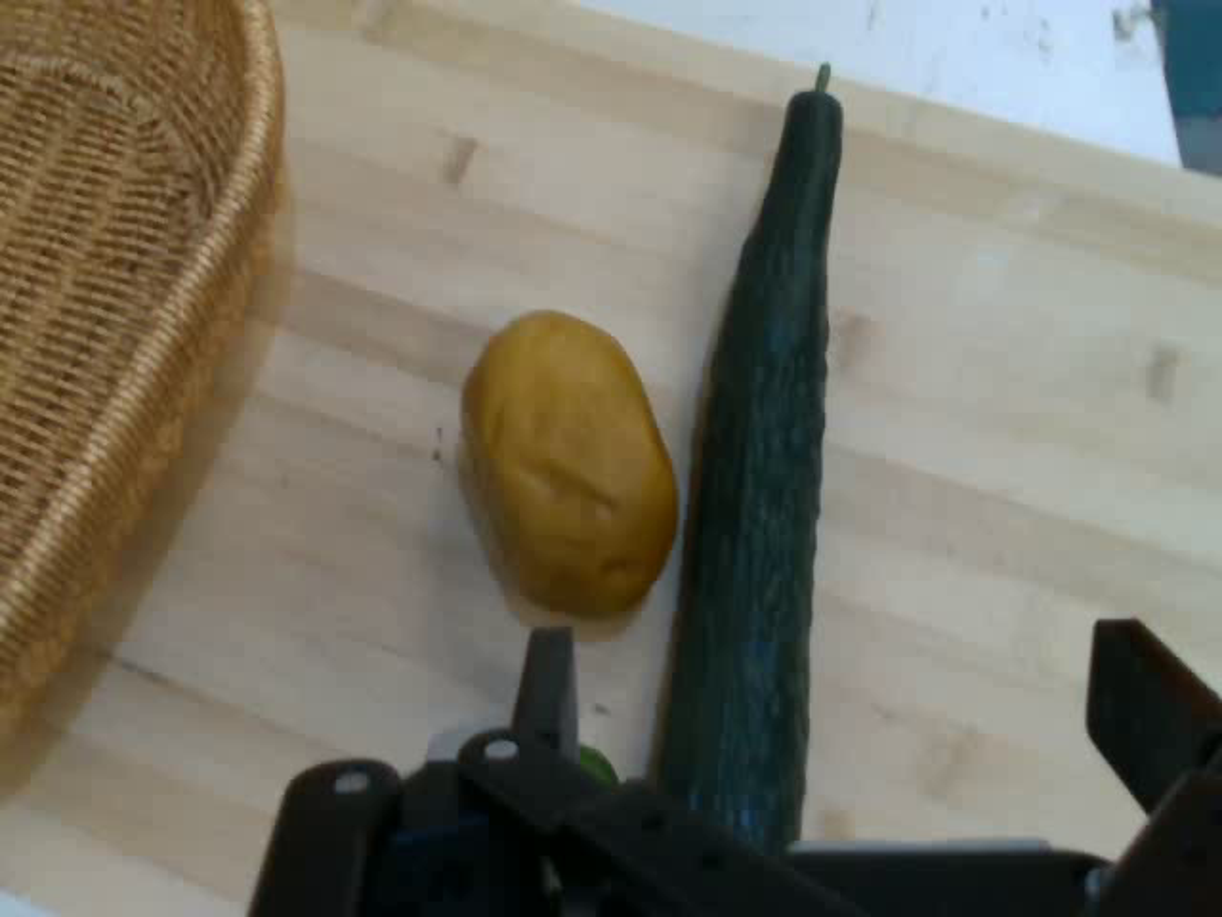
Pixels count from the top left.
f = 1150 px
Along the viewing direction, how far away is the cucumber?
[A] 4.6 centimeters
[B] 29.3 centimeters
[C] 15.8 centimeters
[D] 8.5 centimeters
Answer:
B
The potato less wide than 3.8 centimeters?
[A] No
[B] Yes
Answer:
A
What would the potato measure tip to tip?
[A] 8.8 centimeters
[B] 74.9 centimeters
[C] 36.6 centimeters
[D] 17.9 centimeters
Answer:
A
